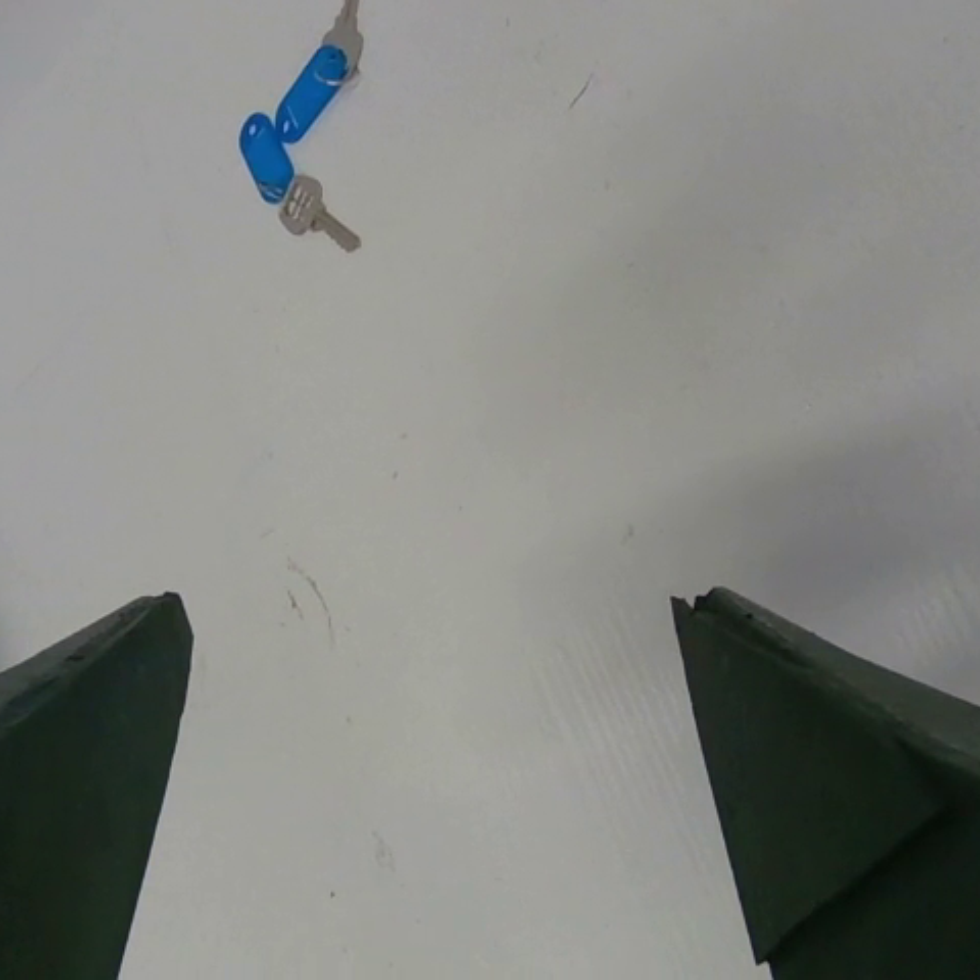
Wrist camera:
Compared with the spot now at the image centre, does the silver key at (307, 215) slip out of the picture earlier or later when the camera turns right?
Answer:
earlier
Which side edge of the image is the silver key at (307, 215) close to, right or left?
Answer:
left
